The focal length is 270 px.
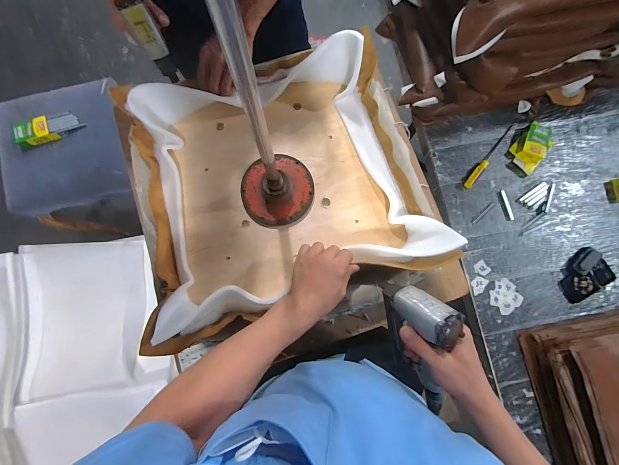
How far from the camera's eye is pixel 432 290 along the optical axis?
0.587 metres

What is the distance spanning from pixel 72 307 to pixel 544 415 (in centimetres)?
172.1

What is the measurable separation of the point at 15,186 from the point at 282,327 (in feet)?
3.874

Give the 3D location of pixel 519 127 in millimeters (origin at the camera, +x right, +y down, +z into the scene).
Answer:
(733, -366, 961)

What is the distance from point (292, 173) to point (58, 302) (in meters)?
1.207

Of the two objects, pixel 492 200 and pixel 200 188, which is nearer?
pixel 200 188

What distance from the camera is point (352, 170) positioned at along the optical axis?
0.579 m

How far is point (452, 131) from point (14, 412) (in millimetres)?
1806

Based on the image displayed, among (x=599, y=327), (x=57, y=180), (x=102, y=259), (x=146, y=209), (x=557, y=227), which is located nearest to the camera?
(x=146, y=209)

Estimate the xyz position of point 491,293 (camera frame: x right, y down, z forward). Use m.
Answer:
(0.580, 0.196, 0.877)

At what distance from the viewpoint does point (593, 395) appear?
2.107ft

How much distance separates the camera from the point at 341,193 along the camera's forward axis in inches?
22.39

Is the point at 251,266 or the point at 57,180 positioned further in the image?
the point at 57,180

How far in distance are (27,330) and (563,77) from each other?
6.524 ft

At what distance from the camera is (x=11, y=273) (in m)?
1.011

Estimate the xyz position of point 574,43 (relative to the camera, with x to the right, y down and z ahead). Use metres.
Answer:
(0.714, -0.508, 0.741)

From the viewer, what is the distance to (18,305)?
3.293 feet

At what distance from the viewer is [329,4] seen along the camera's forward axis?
2216mm

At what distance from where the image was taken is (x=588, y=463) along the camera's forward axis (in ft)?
2.188

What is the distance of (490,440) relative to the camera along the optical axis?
1.121 ft

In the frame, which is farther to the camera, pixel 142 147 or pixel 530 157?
pixel 530 157

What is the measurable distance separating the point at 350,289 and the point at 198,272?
294mm

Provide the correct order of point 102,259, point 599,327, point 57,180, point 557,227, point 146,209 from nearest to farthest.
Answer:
point 146,209, point 599,327, point 557,227, point 57,180, point 102,259
